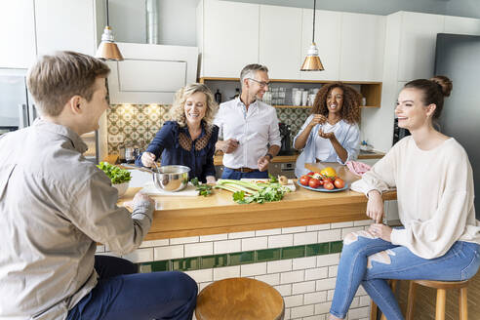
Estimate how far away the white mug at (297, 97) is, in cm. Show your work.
Endpoints: (297, 89), (296, 106)
Actual size ≈ 21.6 cm
Size in pixels = √((297 - 296)² + (106 - 89)²) = 17 px
Focal length ≈ 360 px
Depth = focal length × actual size / size in pixels = 360 × 21.6 / 17 = 457.4 cm
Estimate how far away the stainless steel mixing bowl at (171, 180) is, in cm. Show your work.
Endpoints: (152, 177), (189, 177)
Actual size ≈ 19.9 cm
Size in pixels = 189 - 152 = 37 px
Depth = focal length × actual size / size in pixels = 360 × 19.9 / 37 = 193.6 cm
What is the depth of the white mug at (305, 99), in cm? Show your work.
Endpoints: (305, 90), (304, 106)
Actual size ≈ 20.8 cm
Size in pixels = √((305 - 304)² + (106 - 90)²) = 16 px
Depth = focal length × actual size / size in pixels = 360 × 20.8 / 16 = 468.0 cm
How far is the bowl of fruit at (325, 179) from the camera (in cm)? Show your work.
Endpoints: (297, 181), (344, 181)
Actual size ≈ 28.7 cm
Size in pixels = 344 - 297 = 47 px
Depth = focal length × actual size / size in pixels = 360 × 28.7 / 47 = 219.8 cm
